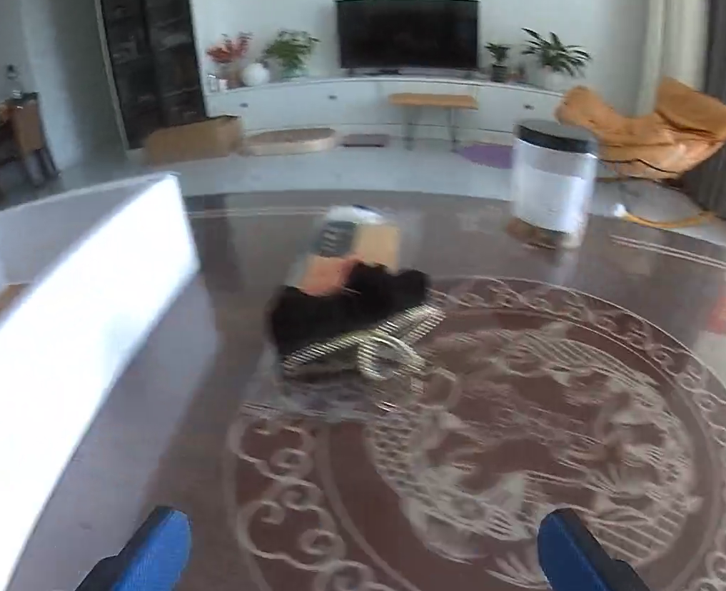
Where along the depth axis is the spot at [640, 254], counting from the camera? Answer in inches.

15.3 in

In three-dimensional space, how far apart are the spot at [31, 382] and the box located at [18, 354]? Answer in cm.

2.0 cm

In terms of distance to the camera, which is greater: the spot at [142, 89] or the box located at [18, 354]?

the spot at [142, 89]

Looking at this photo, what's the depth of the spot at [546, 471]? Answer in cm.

19.6 cm

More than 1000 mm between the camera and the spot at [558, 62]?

yep

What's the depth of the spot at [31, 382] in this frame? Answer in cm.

19.9 cm

